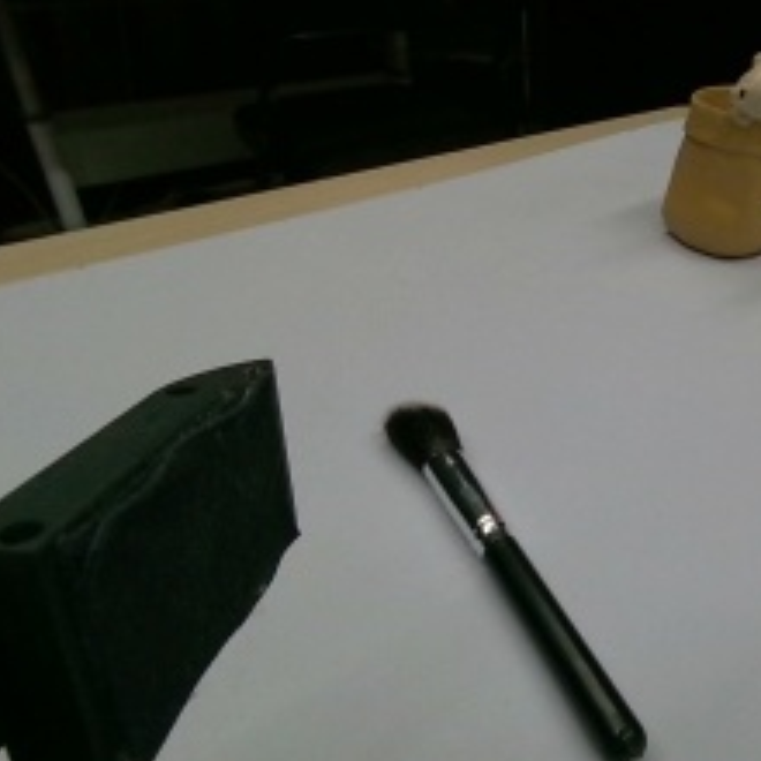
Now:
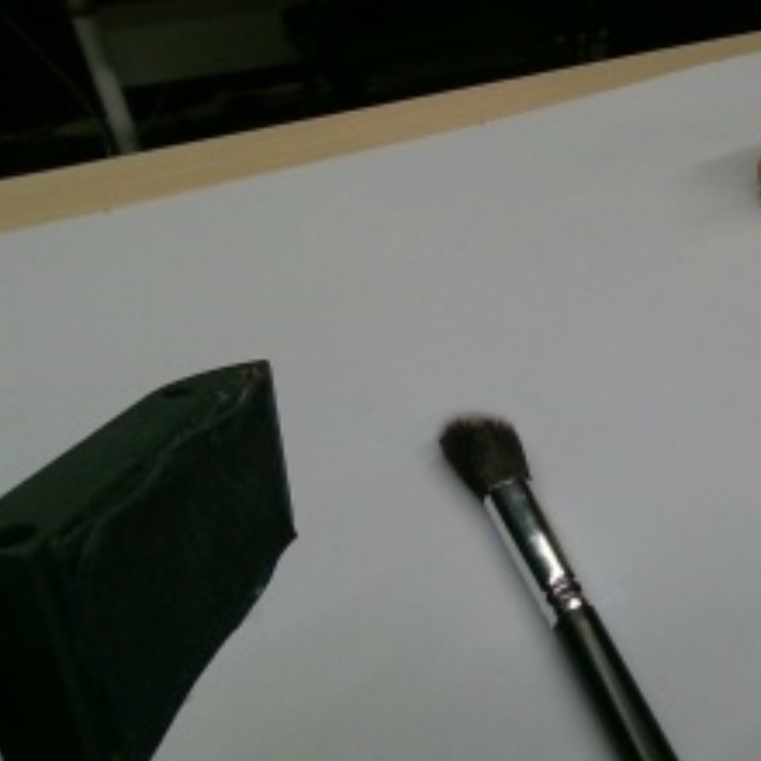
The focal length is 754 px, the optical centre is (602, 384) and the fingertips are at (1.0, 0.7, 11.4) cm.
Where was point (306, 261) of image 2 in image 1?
[263, 299]
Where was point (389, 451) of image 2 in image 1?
[339, 440]
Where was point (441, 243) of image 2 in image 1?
[383, 280]
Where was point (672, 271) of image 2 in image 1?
[588, 295]
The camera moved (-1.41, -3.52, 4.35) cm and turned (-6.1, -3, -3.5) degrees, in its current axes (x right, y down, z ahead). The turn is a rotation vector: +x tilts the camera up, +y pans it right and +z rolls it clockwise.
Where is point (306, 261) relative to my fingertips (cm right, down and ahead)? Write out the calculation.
Same point in image 1: (263, 299)
Lens distortion: small
Corrected for the turn = (263, 299) rotated by (6.1, 3, 3.5) degrees = (312, 200)
Shift in y = 200 − 261 = -61 px
Pixels from centre = 200 − 384 = -184 px
Depth = (focal length × move down − pixels from centre × move ahead) ÷ shift = (754 × (-3.52) − (-184) × 4.35) ÷ (-61) = (-2654.08 − (-800.4)) ÷ (-61) = -1853.68 ÷ (-61) = 30.4 cm
Right of the camera = (x − centre x) × depth ÷ focal length = (306 − 602) × 30.4 ÷ 754 = -11.9 cm
Down from the camera = (y − centre y) × depth ÷ focal length = (261 − 384) × 30.4 ÷ 754 = -5.0 cm
From the fingertips = (right, down, depth) − fingertips = (-11.9, -5.0, 30.4) − (1.0, 0.7, 11.4) = (-12.9, -5.7, 19.0) cm
Between the fingers? no
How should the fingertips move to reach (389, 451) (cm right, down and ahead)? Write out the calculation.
Same point in image 1: (339, 440)
Lens distortion: small
Corrected for the turn = (339, 440) rotated by (6.1, 3, 3.5) degrees = (382, 345)
Shift in y = 345 − 451 = -106 px
Pixels from centre = 345 − 384 = -39 px
Depth = (focal length × move down − pixels from centre × move ahead) ÷ shift = (754 × (-3.52) − (-39) × 4.35) ÷ (-106) = (-2654.08 − (-169.65)) ÷ (-106) = -2484.43 ÷ (-106) = 23.4 cm
Right of the camera = (x − centre x) × depth ÷ focal length = (389 − 602) × 23.4 ÷ 754 = -6.6 cm
Down from the camera = (y − centre y) × depth ÷ focal length = (451 − 384) × 23.4 ÷ 754 = 2.1 cm
From the fingertips = (right, down, depth) − fingertips = (-6.6, 2.1, 23.4) − (1.0, 0.7, 11.4) = (-7.6, 1.4, 12.0) cm
Between the fingers? no
